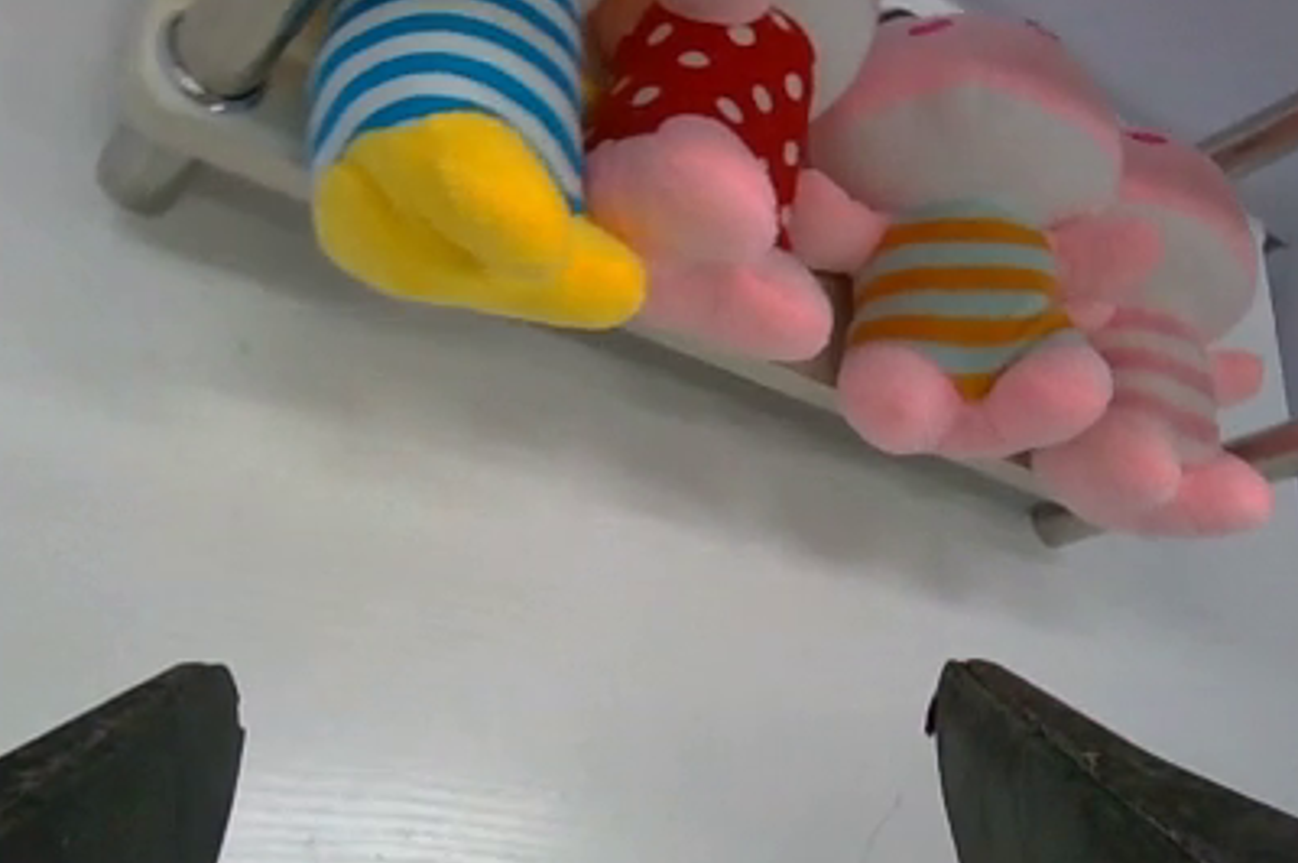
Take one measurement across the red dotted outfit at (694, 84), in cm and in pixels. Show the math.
Actual size ≈ 6.2 cm
Edge pixels: (618, 45), (803, 140)
Apparent size = √((803 - 618)² + (140 - 45)²) = 208 px
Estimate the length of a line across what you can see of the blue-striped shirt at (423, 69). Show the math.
Actual size ≈ 6.7 cm
Edge pixels: (313, 69), (579, 69)
Apparent size = 579 - 313 = 266 px
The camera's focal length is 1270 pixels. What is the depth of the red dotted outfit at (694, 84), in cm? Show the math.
Depth = focal length · actual size / apparent size = 1270 · 6.2 / 208 = 37.9 cm
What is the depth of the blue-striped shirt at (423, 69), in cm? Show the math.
Depth = focal length · actual size / apparent size = 1270 · 6.7 / 266 = 32.0 cm
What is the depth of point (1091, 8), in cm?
74.5
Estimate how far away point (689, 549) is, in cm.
49.3
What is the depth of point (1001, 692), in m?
0.129
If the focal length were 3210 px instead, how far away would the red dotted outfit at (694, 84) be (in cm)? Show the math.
Depth = focal length · actual size / apparent size = 3210 · 6.2 / 208 = 95.7 cm
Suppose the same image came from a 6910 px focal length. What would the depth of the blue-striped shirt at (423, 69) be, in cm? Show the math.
Depth = focal length · actual size / apparent size = 6910 · 6.7 / 266 = 174.0 cm
